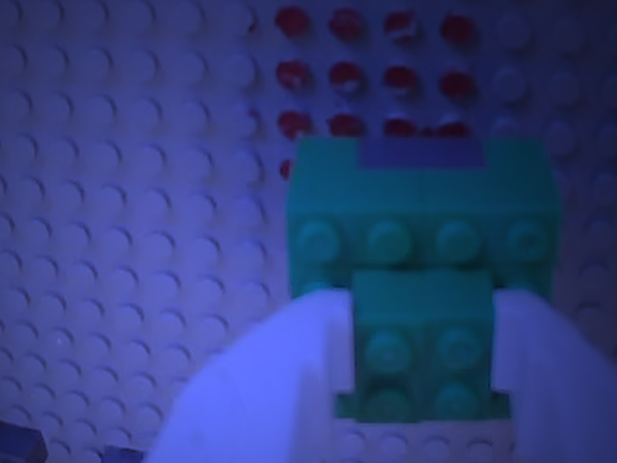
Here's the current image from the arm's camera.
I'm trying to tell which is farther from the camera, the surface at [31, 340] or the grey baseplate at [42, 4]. the surface at [31, 340]
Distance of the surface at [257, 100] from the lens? 0.155 m
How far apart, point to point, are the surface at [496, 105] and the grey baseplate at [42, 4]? 0.075 m
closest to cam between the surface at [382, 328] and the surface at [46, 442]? the surface at [382, 328]
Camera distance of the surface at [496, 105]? 0.147 m
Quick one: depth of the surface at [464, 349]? 0.113 m
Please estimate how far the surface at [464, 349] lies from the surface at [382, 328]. 0.010 m
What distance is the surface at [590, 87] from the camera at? 0.143 m
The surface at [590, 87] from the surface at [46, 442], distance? 0.142 m
